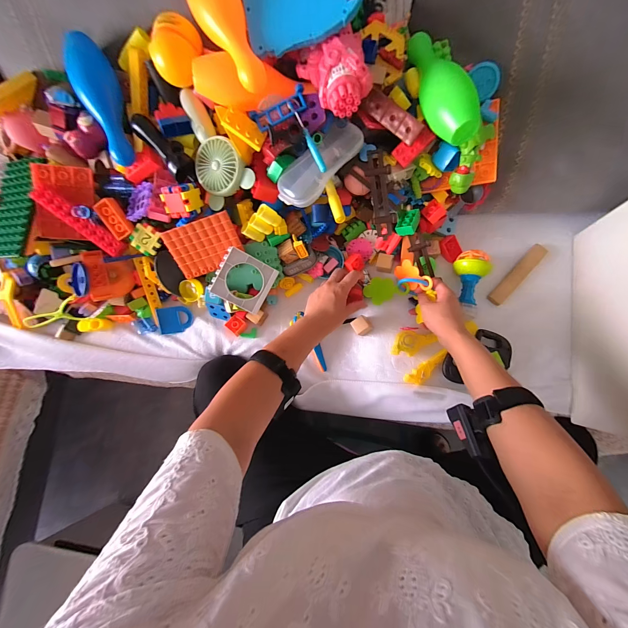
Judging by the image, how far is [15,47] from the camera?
493mm

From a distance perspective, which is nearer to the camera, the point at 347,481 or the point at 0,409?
the point at 347,481

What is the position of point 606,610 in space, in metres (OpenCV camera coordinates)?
(0.193, 0.195, 0.182)

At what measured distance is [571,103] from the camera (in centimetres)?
46.4

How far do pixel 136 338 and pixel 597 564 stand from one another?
70.8 cm

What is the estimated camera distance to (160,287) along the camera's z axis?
54.3 centimetres

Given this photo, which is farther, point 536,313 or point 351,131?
point 536,313

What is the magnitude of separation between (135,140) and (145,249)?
0.19 metres

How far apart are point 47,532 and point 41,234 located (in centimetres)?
97.4

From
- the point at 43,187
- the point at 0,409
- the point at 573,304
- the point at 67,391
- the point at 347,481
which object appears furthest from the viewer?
the point at 67,391

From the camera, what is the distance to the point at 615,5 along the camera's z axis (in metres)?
0.39

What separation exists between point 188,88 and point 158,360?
49.7 cm

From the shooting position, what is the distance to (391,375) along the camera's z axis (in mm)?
546

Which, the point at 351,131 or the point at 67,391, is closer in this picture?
the point at 351,131

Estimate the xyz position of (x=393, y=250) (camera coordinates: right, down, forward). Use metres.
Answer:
(0.161, -0.129, 0.559)

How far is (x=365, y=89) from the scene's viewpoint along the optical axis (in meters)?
0.38

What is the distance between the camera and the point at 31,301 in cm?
59.2

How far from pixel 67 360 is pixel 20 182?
361 millimetres

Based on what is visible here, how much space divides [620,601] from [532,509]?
10.4 centimetres

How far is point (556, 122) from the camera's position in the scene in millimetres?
485

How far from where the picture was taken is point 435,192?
515 mm

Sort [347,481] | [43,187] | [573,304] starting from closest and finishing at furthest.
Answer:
[347,481]
[43,187]
[573,304]

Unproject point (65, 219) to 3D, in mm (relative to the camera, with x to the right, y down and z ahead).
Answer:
(-439, -167, 489)
